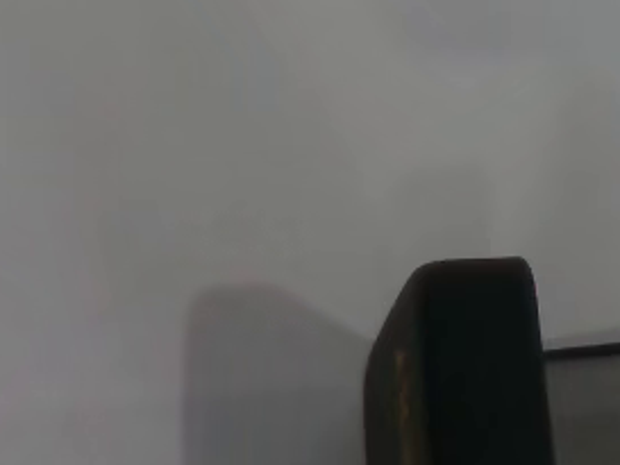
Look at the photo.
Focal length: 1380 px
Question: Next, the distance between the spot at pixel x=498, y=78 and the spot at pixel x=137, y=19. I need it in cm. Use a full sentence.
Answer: As the crow flies, the spot at pixel x=498, y=78 to the spot at pixel x=137, y=19 is 10.1 cm.

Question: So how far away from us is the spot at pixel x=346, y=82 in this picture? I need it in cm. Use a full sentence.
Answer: The z-distance from the camera to the spot at pixel x=346, y=82 is 38.3 cm.

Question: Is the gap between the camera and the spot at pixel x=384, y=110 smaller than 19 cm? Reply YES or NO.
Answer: NO

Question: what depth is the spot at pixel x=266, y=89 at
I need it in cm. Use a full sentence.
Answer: Relative to the camera, the spot at pixel x=266, y=89 sits at a depth of 38.0 cm.

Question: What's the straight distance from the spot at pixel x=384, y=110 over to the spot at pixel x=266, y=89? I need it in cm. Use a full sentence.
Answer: The segment joining the spot at pixel x=384, y=110 and the spot at pixel x=266, y=89 has a length of 3.3 cm.

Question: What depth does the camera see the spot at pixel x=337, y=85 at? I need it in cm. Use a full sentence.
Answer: The spot at pixel x=337, y=85 has a depth from the camera of 38.2 cm.

